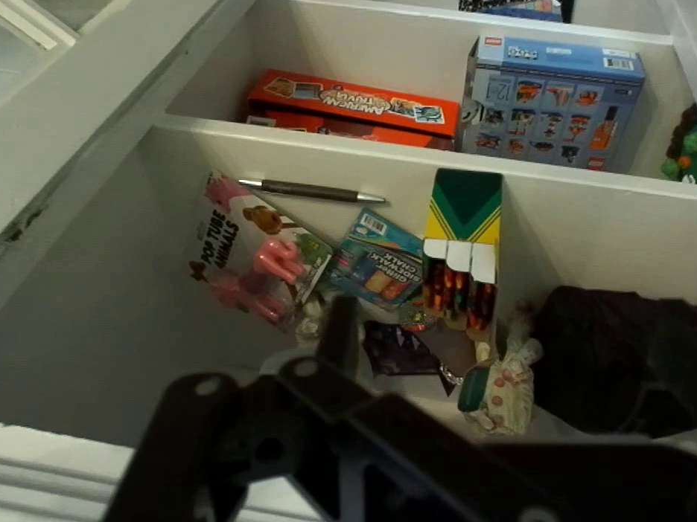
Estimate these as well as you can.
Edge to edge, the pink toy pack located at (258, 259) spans 13.4 cm.
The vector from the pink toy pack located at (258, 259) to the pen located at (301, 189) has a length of 8.4 cm.
